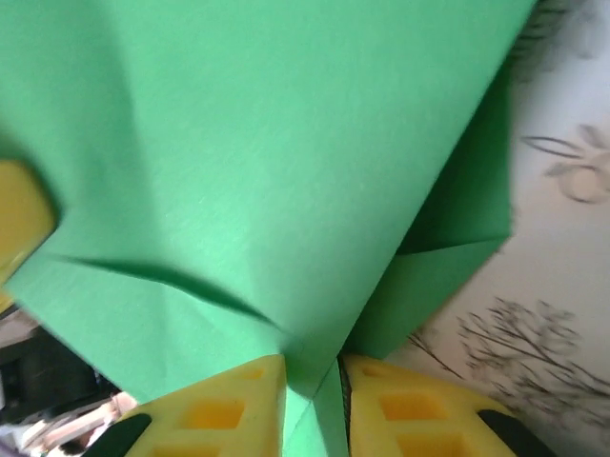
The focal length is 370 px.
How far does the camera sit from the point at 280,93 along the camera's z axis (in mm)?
63

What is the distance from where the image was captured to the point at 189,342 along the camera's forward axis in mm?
98

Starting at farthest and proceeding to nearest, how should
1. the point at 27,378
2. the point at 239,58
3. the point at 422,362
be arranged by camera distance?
the point at 27,378
the point at 422,362
the point at 239,58

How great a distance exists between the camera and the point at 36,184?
0.078m

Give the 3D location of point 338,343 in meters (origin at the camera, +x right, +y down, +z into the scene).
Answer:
(0.007, 0.026, 0.085)

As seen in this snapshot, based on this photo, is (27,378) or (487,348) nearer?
(487,348)

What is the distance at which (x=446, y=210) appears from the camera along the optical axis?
0.066 meters

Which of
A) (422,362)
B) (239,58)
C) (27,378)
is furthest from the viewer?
(27,378)

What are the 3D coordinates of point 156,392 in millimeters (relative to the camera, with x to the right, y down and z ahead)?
(-46, 50, 111)

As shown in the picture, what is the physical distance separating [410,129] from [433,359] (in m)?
0.051

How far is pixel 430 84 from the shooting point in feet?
0.178

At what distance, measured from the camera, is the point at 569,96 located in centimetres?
4.8

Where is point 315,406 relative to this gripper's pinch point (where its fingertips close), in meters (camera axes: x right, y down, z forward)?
(0.001, 0.011, 0.004)

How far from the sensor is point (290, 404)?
0.333ft

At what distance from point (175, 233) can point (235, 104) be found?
3.4 cm

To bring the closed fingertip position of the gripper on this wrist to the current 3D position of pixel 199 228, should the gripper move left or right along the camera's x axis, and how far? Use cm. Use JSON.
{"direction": "left", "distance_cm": 2.5}

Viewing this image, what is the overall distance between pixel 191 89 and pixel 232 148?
0.042 feet

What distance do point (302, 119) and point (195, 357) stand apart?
0.071 metres

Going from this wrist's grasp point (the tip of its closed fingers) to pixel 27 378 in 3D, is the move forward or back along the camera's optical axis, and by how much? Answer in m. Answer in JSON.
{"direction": "forward", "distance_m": 0.235}

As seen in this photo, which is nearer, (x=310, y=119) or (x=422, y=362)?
(x=310, y=119)

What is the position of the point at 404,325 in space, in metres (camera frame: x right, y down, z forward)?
(0.021, 0.021, 0.082)

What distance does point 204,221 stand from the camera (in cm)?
8.1

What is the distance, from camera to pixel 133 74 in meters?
0.070

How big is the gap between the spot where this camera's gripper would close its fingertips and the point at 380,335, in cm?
2.0

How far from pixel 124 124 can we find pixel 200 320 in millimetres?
49

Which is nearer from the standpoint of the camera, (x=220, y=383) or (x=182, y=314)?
(x=220, y=383)
